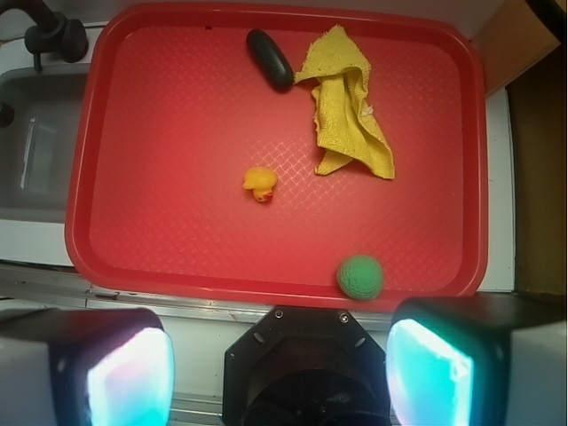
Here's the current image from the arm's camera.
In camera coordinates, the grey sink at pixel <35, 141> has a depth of 31.2 cm.
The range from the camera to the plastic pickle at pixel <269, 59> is 29.2 cm.
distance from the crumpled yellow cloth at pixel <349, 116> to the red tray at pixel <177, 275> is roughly 23.2 cm
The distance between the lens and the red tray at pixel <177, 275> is 28.9 cm.
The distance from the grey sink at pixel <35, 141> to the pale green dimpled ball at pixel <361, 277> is 37.9 cm.
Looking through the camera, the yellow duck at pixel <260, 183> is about 28.1 cm away.
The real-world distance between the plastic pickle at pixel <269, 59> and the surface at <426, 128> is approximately 17.7 cm.
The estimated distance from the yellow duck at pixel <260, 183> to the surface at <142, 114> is 15.2 cm.
